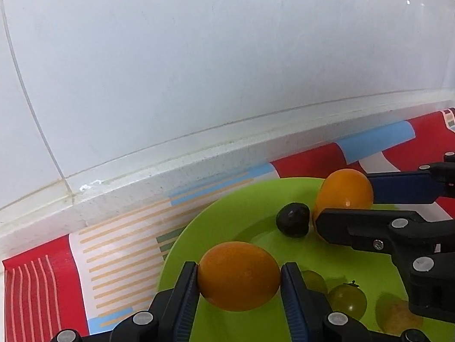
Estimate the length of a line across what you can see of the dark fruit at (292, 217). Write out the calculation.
Actual span ≈ 2.7 cm
Endpoints: (292, 202), (292, 237)
Span in pixels = 237 - 202 = 35 px
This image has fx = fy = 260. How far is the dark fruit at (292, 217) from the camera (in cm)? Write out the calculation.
Distance from the camera = focal length × actual span / span in pixels = 260 × 2.7 / 35 = 20.1 cm
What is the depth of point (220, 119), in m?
0.228
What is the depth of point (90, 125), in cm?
17.5
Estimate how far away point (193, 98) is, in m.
0.202
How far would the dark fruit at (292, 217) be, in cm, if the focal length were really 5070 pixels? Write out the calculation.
Distance from the camera = focal length × actual span / span in pixels = 5070 × 2.7 / 35 = 391.1 cm
